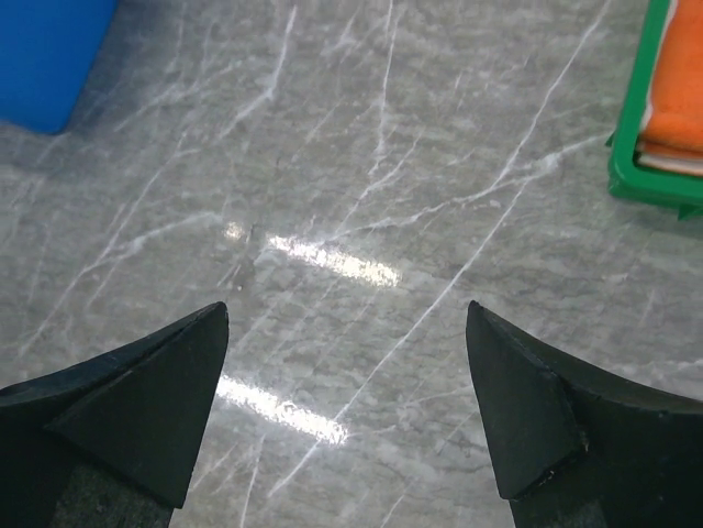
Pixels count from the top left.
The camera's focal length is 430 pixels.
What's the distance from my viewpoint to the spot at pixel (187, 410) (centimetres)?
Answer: It's about 11.6 centimetres away.
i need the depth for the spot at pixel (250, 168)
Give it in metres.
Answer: It's about 0.405 metres away.
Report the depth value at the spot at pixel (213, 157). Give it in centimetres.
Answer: The camera is 41.7 centimetres from the spot at pixel (213, 157).
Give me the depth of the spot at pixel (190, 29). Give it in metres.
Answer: Roughly 0.452 metres.
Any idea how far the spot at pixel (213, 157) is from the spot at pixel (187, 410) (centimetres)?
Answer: Around 34.6 centimetres, point to point.
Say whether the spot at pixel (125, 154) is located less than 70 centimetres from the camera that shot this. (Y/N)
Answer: Y
